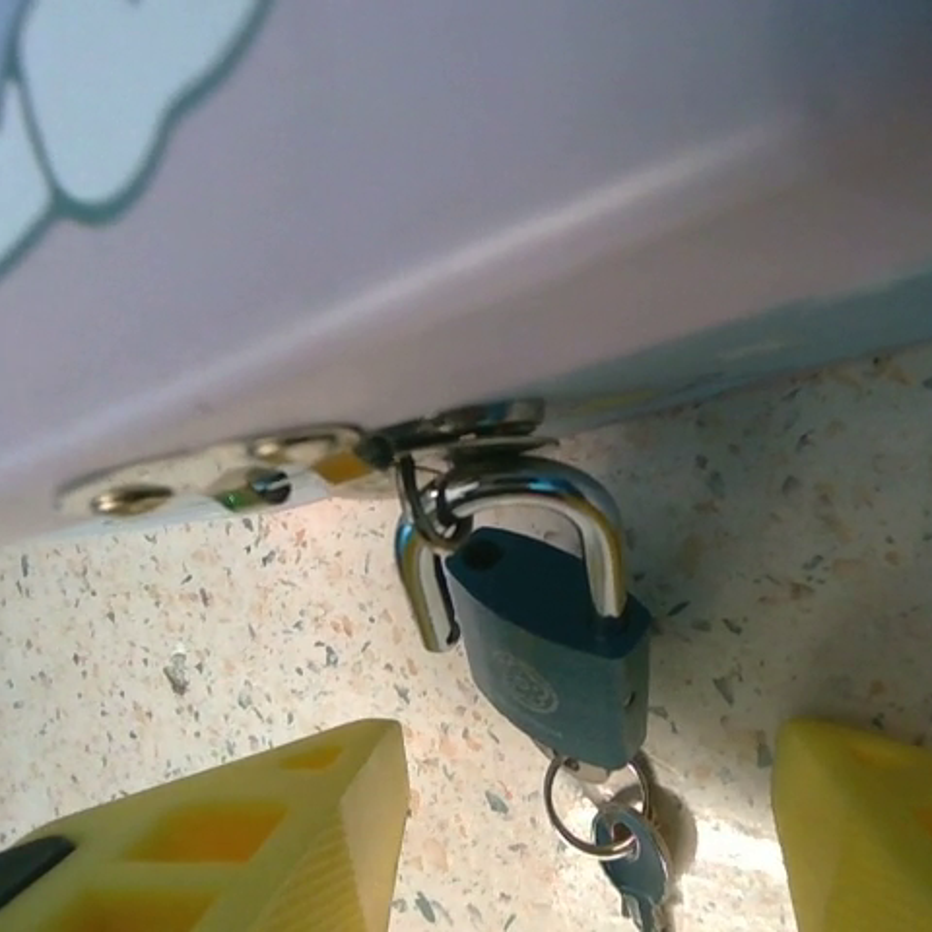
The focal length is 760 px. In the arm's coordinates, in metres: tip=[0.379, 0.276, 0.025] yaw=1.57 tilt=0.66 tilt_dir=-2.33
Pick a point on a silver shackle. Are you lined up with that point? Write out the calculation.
Silver shackle: at (472, 486)
Going straight down, the gripper lands at: (588, 756)
Gap right in the picture: about 0.005 m, after correcting for the viewing angle (in raw pixels, the point is left of the landing spot)
Gap up in the picture: about 0.034 m
Picture right, in the arm's axes = (cos(yaw), sin(yaw)) = (cos(1.57), sin(1.57)) = (0.001, 1.000)
Picture up, in the arm's axes = (-sin(yaw), cos(yaw)) = (-1.000, 0.001)
Move = gap right * picture right + gap up * picture up = 0.005 * (0.001, 1.000) + 0.034 * (-1.000, 0.001) = (-0.034, 0.005) m
Goal = tip + move = (0.379, 0.276) + (-0.034, 0.005) = (0.345, 0.281) m
Length of the move = sqrt((-0.034)^2 + 0.005^2) = 0.034 m
Lined up (within 0.02 m)? 0.034 >= 0.02, so no
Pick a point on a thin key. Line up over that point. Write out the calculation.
Thin key: at (637, 874)
Going straight down, the gripper lands at: (588, 756)
Gap right in the picture: about 0.001 m
Gap up in the picture: about -0.020 m
Picture right, in the arm's axes = (cos(yaw), sin(yaw)) = (cos(1.57), sin(1.57)) = (0.001, 1.000)
Picture up, in the arm's axes = (-sin(yaw), cos(yaw)) = (-1.000, 0.001)
Move = gap right * picture right + gap up * picture up = 0.001 * (0.001, 1.000) + (-0.020) * (-1.000, 0.001) = (0.020, 0.001) m
Goal = tip + move = (0.379, 0.276) + (0.020, 0.001) = (0.399, 0.277) m
Length of the move = sqrt(0.020^2 + 0.001^2) = 0.02002 m
Lined up before moving (within 0.02 m)? 0.02002 >= 0.02, so no
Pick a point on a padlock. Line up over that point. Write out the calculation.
Padlock: at (560, 668)
Going straight down, the gripper lands at: (588, 756)
Gap right in the picture: about 0.003 m
Gap up in the picture: about 0.014 m
Picture right, in the arm's axes = (cos(yaw), sin(yaw)) = (cos(1.57), sin(1.57)) = (0.001, 1.000)
Picture up, in the arm's axes = (-sin(yaw), cos(yaw)) = (-1.000, 0.001)
Move = gap right * picture right + gap up * picture up = 0.003 * (0.001, 1.000) + 0.014 * (-1.000, 0.001) = (-0.014, 0.003) m
Goal = tip + move = (0.379, 0.276) + (-0.014, 0.003) = (0.365, 0.279) m
Length of the move = sqrt((-0.014)^2 + 0.003^2) = 0.014 m
Lined up before moving (within 0.02 m)? 0.014 < 0.02, so yes
